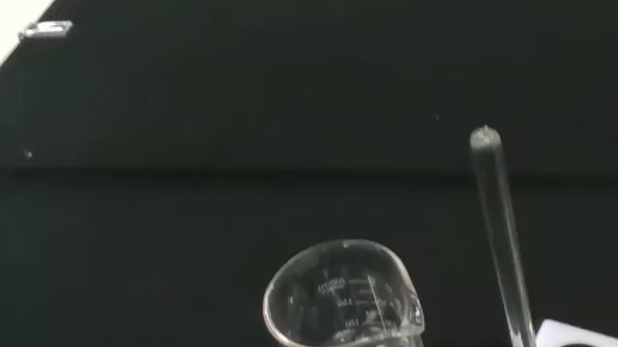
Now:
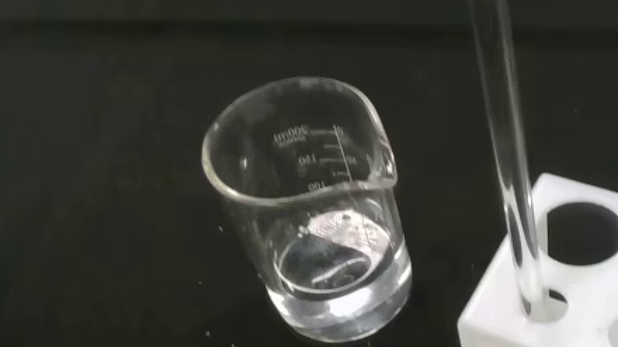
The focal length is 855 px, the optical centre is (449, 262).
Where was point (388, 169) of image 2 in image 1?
[416, 315]
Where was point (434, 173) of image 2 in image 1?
[450, 303]
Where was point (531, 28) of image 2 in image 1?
[530, 170]
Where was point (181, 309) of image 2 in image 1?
out of view
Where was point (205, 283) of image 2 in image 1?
out of view
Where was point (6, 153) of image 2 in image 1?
[73, 292]
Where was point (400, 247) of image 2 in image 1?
out of view
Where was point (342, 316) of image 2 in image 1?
out of view
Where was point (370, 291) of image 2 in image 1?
out of view
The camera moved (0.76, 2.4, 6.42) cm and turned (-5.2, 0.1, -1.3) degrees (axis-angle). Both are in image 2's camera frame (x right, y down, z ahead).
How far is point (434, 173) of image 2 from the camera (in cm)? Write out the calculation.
In image 1: (450, 303)
Lens distortion: small
Without the rotation = (450, 303) rotated by (5.2, -0.1, 1.3) degrees = (448, 225)
Shift in y = 225 − 173 = 52 px
Pixels from centre = 225 − 262 = -37 px
Depth = (focal length × move down − pixels from centre × move ahead) ÷ shift = (855 × 2.4 − (-37) × 6.42) ÷ 52 = (2052 − (-237.54)) ÷ 52 = 2289.54 ÷ 52 = 44.0 cm
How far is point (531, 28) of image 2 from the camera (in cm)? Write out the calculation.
In image 1: (530, 170)
Lens distortion: small
Without the rotation = (530, 170) rotated by (5.2, -0.1, 1.3) degrees = (533, 92)
Shift in y = 92 − 28 = 64 px
Pixels from centre = 92 − 262 = -170 px
Depth = (focal length × move down − pixels from centre × move ahead) ÷ shift = (855 × 2.4 − (-170) × 6.42) ÷ 64 = (2052 − (-1091.4)) ÷ 64 = 3143.4 ÷ 64 = 49.1 cm
